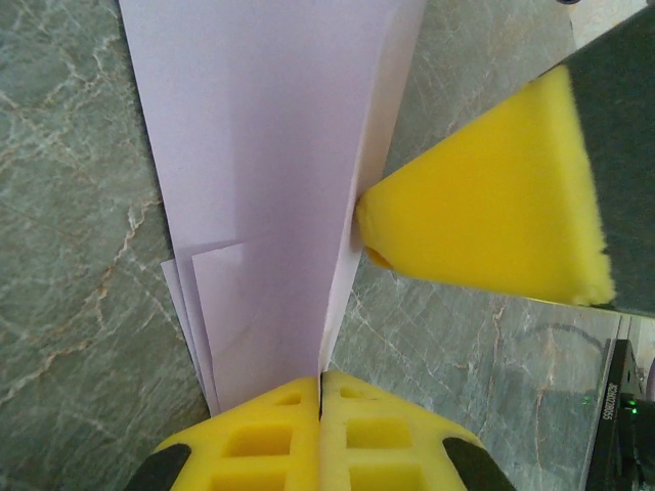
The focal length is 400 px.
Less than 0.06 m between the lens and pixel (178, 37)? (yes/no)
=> no
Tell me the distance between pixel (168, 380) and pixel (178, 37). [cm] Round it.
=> About 7 cm, straight-line.
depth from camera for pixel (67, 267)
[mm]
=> 68 mm or so.
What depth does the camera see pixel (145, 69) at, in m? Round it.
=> It's roughly 0.08 m from the lens.
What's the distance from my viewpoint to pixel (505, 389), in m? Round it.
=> Depth: 0.19 m.
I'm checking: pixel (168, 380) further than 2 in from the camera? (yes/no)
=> yes
